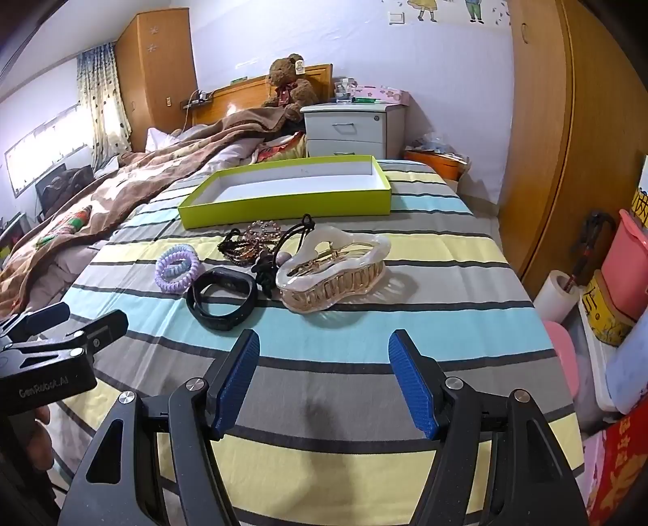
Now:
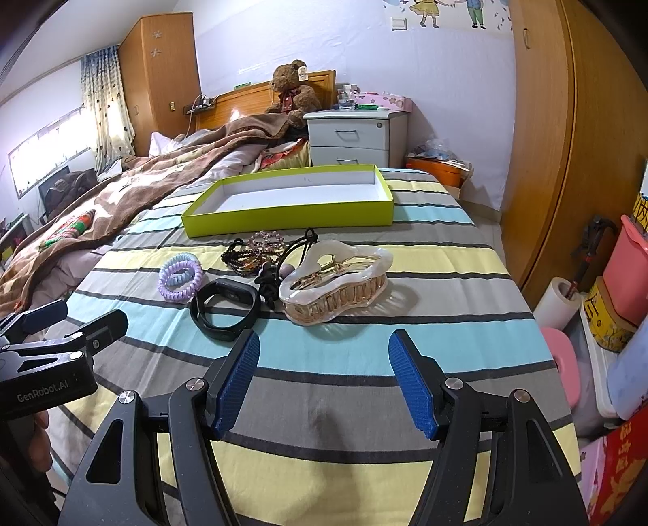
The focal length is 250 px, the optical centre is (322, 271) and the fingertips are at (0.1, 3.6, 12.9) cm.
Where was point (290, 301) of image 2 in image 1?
[288, 288]
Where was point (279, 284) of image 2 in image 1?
[276, 272]
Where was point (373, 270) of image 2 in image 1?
[371, 257]
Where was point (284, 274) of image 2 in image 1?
[281, 262]
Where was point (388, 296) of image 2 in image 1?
[387, 283]
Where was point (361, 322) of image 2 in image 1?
[359, 310]
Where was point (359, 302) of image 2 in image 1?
[357, 290]
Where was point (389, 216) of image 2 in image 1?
[387, 205]
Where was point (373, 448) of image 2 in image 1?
[373, 437]
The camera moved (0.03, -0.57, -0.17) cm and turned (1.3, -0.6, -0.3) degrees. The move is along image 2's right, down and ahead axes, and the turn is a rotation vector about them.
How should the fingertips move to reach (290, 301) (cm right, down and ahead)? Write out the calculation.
Same point in image 1: (288, 288)
Lens distortion: small
Without the rotation = (288, 288) rotated by (-1.3, 0.6, 0.3) degrees = (291, 294)
Disparity in y = 294 − 301 = -7 px, too small to triangulate
Depth by eye ≈ 17.0 cm
Right of the camera = (x − centre x) × depth ÷ focal length = (290 − 322) × 17.0 ÷ 250 = -2.2 cm
Down from the camera = (y − centre y) × depth ÷ focal length = (301 − 271) × 17.0 ÷ 250 = 2.0 cm
Offset = (right, down, depth) − fingertips = (-2.2, 2.0, 17.0) − (0.1, 3.6, 12.9) = (-2.3, -1.6, 4.1) cm
Between the fingers? no
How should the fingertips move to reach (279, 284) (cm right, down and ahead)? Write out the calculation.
Same point in image 1: (276, 272)
Lens distortion: small
Without the rotation = (276, 272) rotated by (-1.3, 0.6, 0.3) degrees = (279, 277)
Disparity in y = 277 − 284 = -7 px, too small to triangulate
Depth by eye ≈ 20.7 cm
Right of the camera = (x − centre x) × depth ÷ focal length = (279 − 322) × 20.7 ÷ 250 = -3.6 cm
Down from the camera = (y − centre y) × depth ÷ focal length = (284 − 271) × 20.7 ÷ 250 = 1.1 cm
Offset = (right, down, depth) − fingertips = (-3.6, 1.1, 20.7) − (0.1, 3.6, 12.9) = (-3.7, -2.5, 7.8) cm
Between the fingers? no
